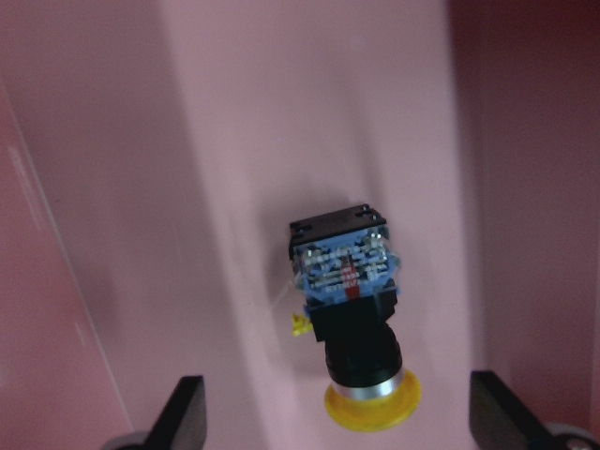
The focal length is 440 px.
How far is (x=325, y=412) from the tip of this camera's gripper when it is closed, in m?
0.049

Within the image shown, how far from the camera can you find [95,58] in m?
0.146

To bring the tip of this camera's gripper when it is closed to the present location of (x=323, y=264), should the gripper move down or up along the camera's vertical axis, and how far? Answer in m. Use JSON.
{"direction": "up", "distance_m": 0.045}

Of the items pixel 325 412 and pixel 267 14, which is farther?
pixel 325 412

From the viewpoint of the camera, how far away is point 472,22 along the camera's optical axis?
0.155 metres

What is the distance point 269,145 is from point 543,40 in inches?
4.23

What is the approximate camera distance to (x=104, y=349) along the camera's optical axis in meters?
0.179

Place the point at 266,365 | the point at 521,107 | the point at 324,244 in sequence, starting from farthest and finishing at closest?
the point at 266,365, the point at 521,107, the point at 324,244

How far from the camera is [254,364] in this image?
0.189m

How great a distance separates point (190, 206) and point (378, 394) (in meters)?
0.098

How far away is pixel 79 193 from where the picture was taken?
159 millimetres

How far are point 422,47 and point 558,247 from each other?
0.337 ft

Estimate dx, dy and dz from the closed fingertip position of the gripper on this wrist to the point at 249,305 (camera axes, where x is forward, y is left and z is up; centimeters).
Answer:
(2.0, 3.3, 2.5)

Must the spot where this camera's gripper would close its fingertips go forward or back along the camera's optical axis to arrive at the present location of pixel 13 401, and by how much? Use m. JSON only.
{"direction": "back", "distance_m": 0.030}

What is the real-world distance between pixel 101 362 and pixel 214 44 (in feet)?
0.437

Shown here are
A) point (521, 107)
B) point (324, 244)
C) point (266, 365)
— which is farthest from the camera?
point (266, 365)

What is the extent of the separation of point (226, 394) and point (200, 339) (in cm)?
3.0

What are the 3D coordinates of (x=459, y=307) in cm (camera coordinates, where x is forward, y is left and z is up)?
(19.0, -6.9, -3.6)

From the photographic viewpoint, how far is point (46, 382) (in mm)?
147

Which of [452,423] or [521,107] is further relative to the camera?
[452,423]

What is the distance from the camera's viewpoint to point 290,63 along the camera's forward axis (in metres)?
0.154

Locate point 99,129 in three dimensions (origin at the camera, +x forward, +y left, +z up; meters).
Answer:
(0.153, 0.071, 0.034)

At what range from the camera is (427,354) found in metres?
0.196

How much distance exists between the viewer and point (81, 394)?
165 mm

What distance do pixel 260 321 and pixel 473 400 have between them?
0.086 meters

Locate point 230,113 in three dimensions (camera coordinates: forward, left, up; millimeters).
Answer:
(157, 26, 41)

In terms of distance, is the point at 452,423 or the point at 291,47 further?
the point at 452,423
